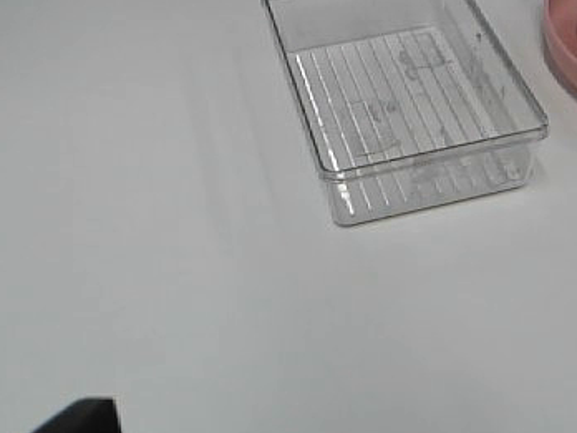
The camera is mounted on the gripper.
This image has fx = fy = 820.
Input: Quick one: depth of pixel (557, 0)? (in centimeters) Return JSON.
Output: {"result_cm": 57.5}
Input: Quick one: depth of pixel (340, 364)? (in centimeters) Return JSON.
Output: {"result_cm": 41.2}
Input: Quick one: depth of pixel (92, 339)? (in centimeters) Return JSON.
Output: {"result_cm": 44.0}
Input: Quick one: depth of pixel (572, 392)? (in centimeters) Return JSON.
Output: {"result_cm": 38.7}
